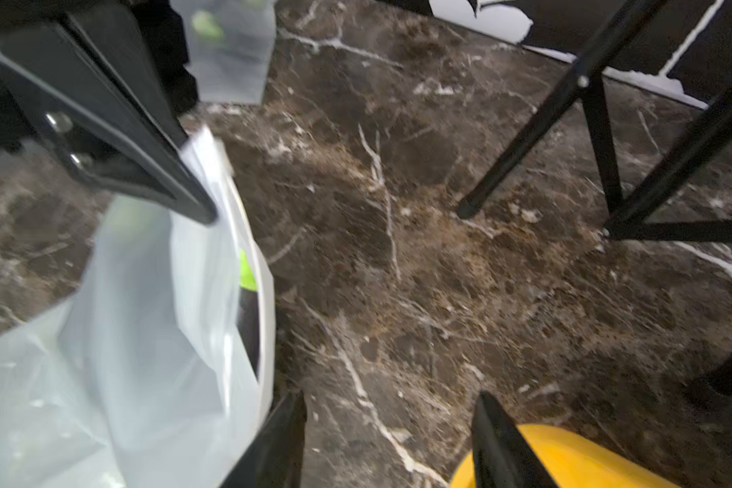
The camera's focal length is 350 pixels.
(1) How far in front of the tool tip does the white bag at (52, 426) sit along the approach axis, ignoring sideways offset (centimeters)? Leave out the unit.
Solution: 12
(2) Tool frame: the white bag at (52, 426)'s up/down offset from the tool axis (centimeters)? Leave out the unit. Positive means down.
Solution: 19
(3) Is the white bag at (52, 426) rightward of where the gripper currently is? True or false?
Solution: false
